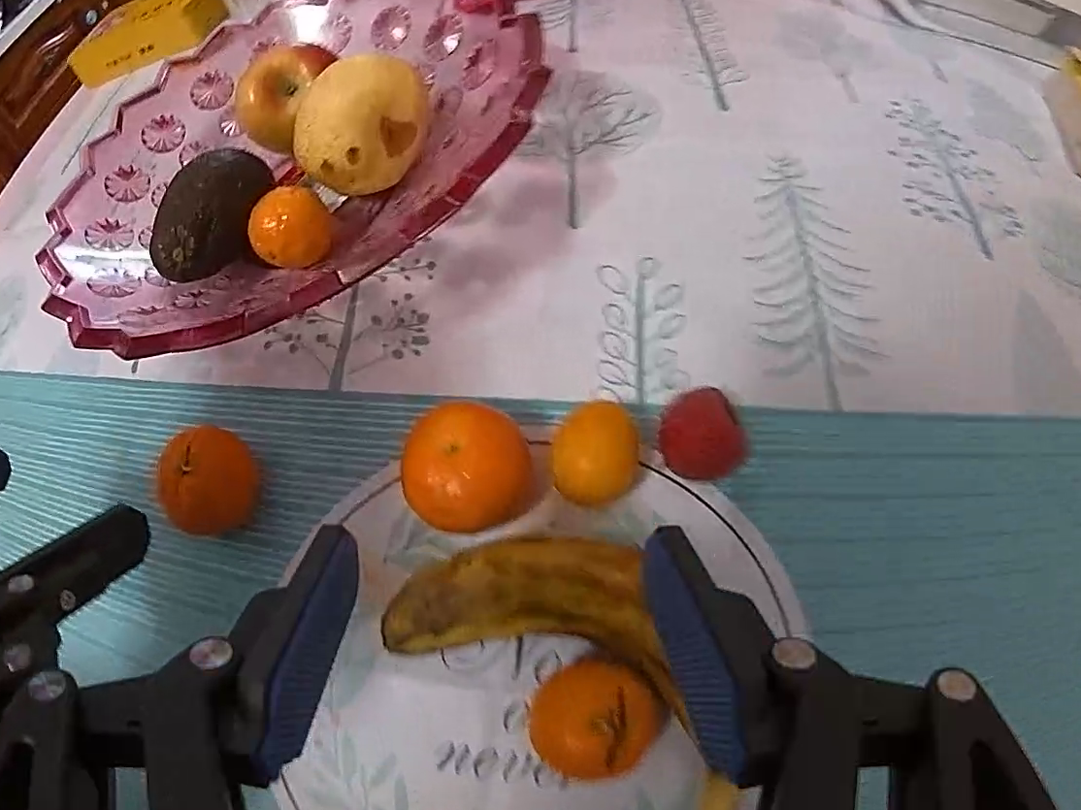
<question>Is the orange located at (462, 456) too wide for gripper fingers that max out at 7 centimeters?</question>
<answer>No.</answer>
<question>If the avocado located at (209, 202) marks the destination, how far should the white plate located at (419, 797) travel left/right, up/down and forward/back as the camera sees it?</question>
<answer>Left 10.8 centimeters, up 23.0 centimeters, forward 7.5 centimeters.</answer>
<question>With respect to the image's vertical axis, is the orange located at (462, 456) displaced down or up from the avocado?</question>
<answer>Down.</answer>
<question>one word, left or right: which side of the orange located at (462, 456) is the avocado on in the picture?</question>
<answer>Left.</answer>
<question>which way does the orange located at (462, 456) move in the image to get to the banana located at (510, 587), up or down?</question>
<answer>Down.</answer>
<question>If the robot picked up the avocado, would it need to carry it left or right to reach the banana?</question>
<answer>Right.</answer>
